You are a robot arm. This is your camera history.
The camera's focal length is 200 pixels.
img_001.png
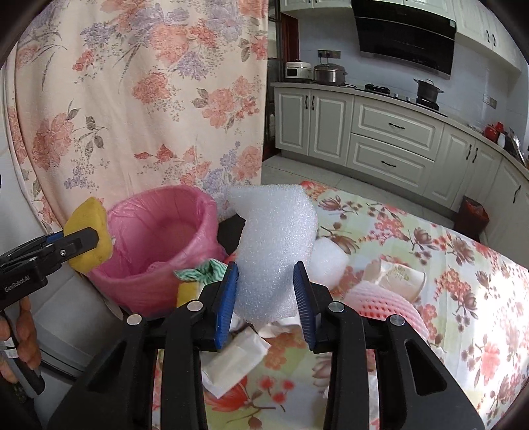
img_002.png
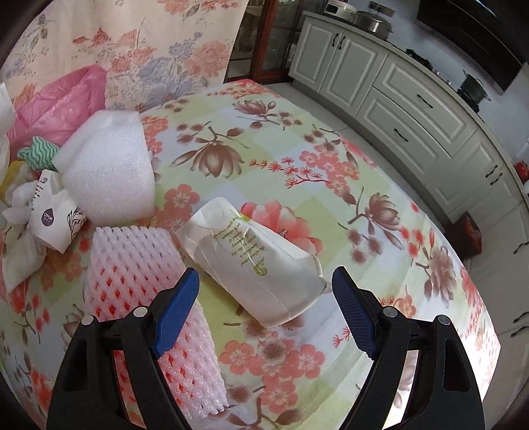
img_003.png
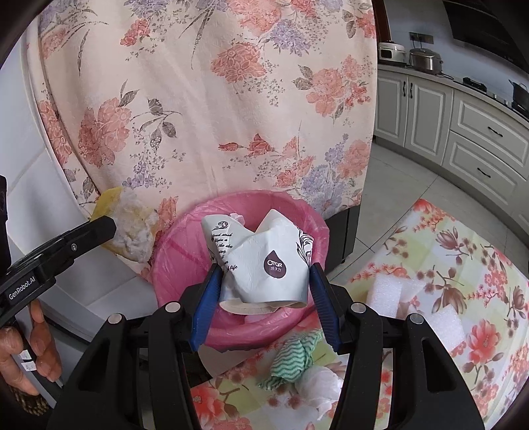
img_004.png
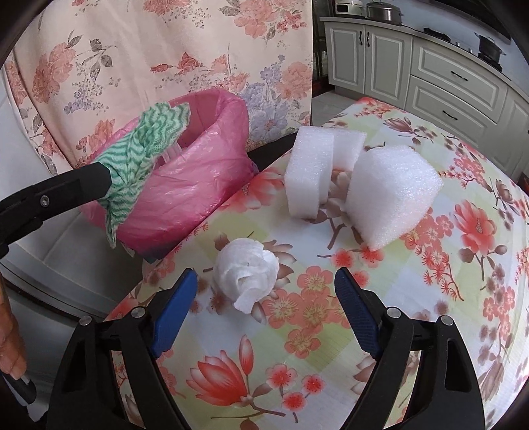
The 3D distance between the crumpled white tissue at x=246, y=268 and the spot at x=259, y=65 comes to 469mm.
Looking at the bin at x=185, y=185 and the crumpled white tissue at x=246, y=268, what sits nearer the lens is the crumpled white tissue.
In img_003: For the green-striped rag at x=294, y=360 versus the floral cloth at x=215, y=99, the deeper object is the floral cloth.
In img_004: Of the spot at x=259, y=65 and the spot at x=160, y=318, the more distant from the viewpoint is the spot at x=259, y=65.
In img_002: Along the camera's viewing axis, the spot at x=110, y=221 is 137mm out.
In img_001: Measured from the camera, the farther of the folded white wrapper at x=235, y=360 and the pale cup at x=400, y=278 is the pale cup.
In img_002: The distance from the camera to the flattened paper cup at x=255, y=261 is 115mm.
